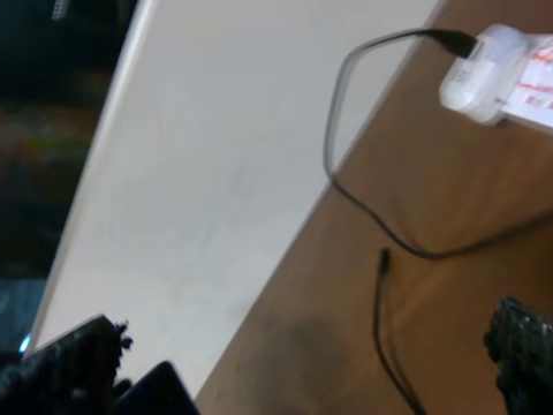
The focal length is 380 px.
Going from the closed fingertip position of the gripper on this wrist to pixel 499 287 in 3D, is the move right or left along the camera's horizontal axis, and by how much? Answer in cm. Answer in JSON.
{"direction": "right", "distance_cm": 14.5}

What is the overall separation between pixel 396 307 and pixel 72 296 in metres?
0.63

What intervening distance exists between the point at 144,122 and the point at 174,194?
0.12 meters

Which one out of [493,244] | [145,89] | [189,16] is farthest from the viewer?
[145,89]

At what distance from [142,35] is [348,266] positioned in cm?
41.9

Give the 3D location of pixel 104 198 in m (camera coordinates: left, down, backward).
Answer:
(0.285, -0.014, -0.629)

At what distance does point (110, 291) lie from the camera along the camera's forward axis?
0.72 metres

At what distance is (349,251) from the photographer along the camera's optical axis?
1.488ft

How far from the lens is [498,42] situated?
0.860 feet

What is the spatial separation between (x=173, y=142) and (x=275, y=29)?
0.746 ft

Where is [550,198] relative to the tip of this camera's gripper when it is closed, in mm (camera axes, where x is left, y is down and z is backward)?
(-172, -40, -136)

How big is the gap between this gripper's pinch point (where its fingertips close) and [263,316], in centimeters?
57.6

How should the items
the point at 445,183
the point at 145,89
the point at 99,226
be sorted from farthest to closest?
the point at 99,226 → the point at 145,89 → the point at 445,183

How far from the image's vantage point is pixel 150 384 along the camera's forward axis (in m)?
0.31

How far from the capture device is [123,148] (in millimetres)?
591

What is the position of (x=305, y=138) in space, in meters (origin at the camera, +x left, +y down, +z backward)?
(-0.047, -0.108, -0.590)

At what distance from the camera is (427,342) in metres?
0.28

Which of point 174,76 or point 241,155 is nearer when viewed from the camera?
point 174,76

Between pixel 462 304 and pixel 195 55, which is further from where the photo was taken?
pixel 195 55

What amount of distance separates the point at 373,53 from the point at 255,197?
0.950ft

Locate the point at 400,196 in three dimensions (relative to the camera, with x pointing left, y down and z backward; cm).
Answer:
(-13.4, -1.2, -39.7)

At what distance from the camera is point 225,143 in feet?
1.93

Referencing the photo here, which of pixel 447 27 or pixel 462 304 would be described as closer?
pixel 462 304

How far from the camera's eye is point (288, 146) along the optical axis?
1.953 feet

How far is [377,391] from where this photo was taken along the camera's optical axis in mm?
313

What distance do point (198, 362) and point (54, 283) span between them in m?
0.33

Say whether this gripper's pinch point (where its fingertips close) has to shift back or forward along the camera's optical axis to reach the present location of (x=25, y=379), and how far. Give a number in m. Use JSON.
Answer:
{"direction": "back", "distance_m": 0.027}
